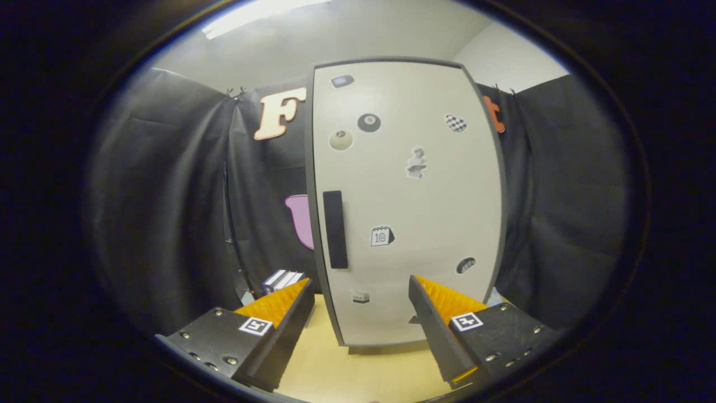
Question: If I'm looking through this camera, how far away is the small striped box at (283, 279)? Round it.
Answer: Its depth is about 57 centimeters.

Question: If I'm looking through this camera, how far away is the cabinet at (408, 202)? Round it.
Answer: Its depth is about 30 centimeters.

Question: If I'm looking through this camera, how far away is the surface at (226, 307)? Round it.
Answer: Its depth is about 64 centimeters.

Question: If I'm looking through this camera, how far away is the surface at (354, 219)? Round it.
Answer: Its depth is about 32 centimeters.

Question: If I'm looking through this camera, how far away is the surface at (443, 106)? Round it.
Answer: Its depth is about 28 centimeters.

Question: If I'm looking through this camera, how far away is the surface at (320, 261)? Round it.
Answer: Its depth is about 33 centimeters.

